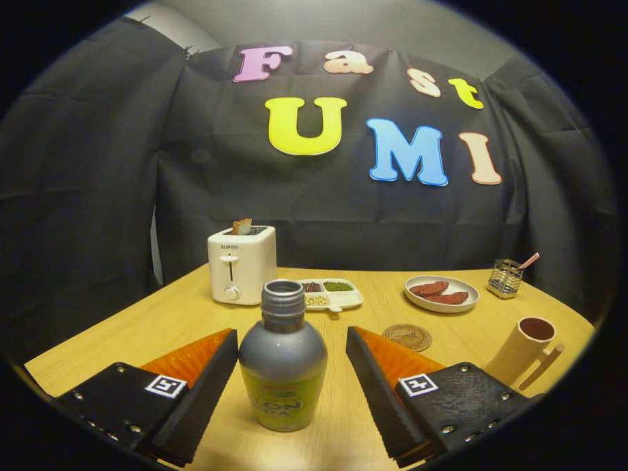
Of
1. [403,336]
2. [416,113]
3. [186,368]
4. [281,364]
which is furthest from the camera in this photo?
[416,113]

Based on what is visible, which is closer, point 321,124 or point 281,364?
point 281,364

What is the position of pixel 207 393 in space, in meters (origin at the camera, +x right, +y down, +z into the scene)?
(-0.048, 0.085, 0.070)

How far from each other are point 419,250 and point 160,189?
1.08 m

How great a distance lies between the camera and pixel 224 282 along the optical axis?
431mm

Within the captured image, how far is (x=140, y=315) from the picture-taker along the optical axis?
33.4cm

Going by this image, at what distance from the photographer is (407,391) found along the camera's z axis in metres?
0.06

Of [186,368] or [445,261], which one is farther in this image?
[445,261]

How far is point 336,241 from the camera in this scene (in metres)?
0.80

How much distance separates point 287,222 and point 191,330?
1.798 feet

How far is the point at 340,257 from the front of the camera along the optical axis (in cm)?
80.9

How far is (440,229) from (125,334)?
1.03 m

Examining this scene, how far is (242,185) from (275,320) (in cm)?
75.2

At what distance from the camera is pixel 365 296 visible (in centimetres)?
53.0

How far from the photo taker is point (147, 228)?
73.6cm

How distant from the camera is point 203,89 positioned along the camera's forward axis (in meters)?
0.70

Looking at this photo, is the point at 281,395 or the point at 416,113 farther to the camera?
the point at 416,113

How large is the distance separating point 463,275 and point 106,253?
1270 millimetres

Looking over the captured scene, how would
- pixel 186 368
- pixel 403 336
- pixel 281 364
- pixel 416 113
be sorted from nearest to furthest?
pixel 186 368
pixel 281 364
pixel 403 336
pixel 416 113

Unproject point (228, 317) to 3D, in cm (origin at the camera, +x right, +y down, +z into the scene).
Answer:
(-16.2, 18.1, 37.9)

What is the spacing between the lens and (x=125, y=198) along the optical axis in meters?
0.61

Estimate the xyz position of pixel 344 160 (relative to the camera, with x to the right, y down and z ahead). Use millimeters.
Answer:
(114, -312, 771)

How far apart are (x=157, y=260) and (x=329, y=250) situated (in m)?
0.76
